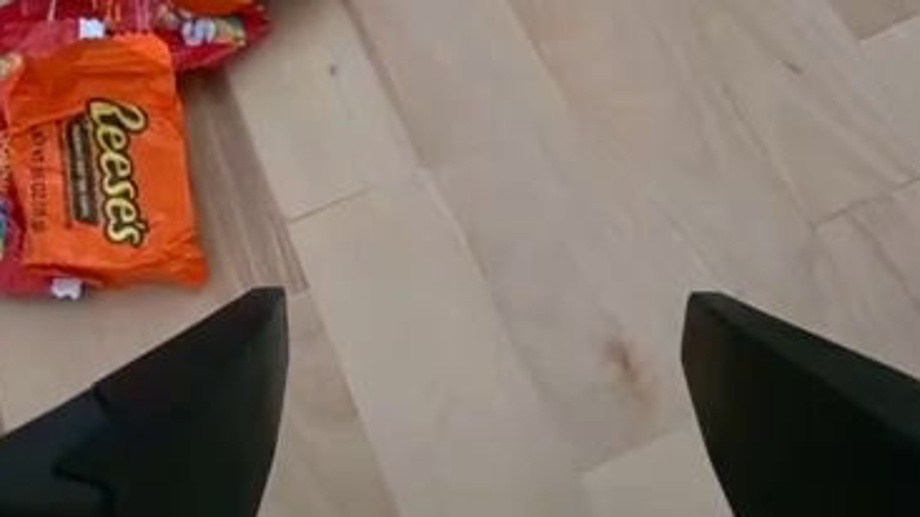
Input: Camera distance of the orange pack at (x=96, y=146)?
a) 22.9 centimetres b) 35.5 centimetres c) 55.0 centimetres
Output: a
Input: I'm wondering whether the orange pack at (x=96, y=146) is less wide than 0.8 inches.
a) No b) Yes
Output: a
